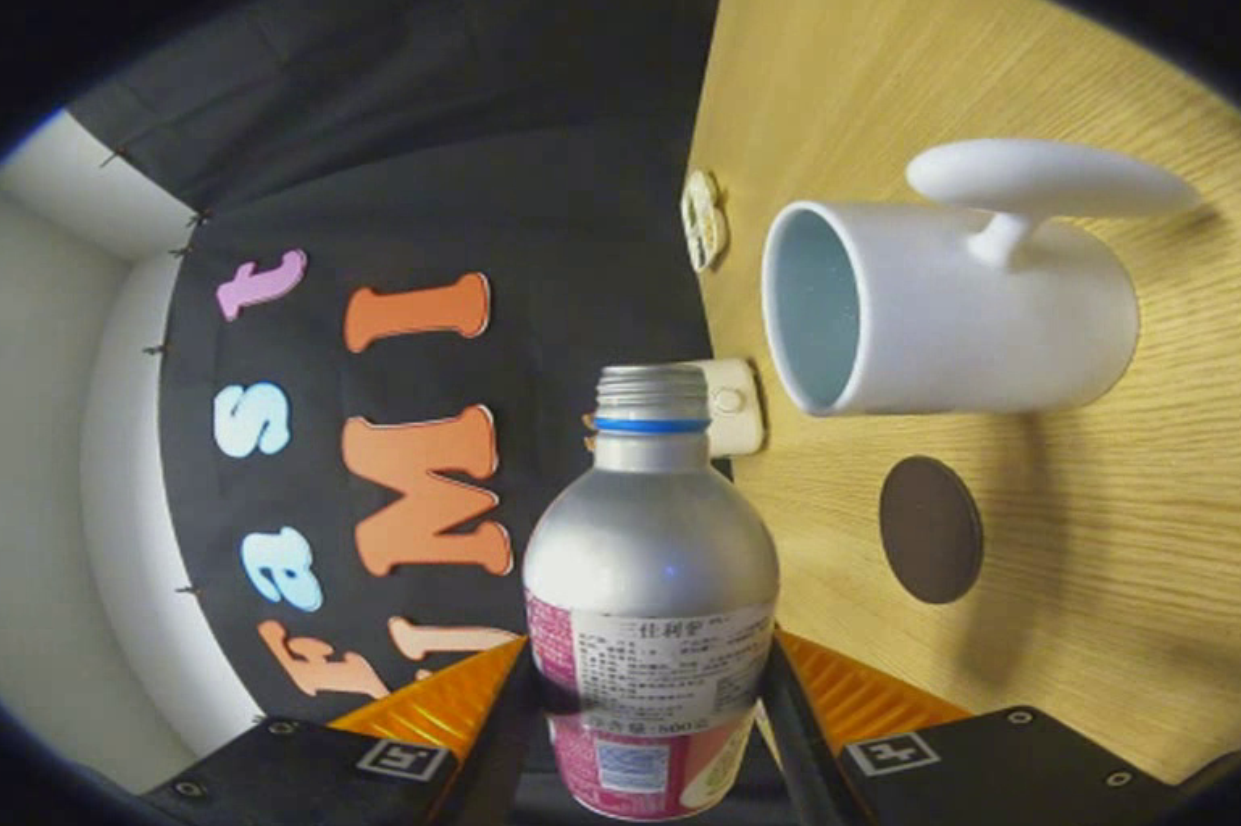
Prompt: Looking at this image, is the bottle placed to the right or the left of the white cup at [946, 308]?
Response: left

Prompt: Is the bottle too wide to fit in the gripper, which opens to 10 cm?
Response: No.

Prompt: Image-space vertical direction needed to move the bottle onto the white cup: up or down?
Response: up

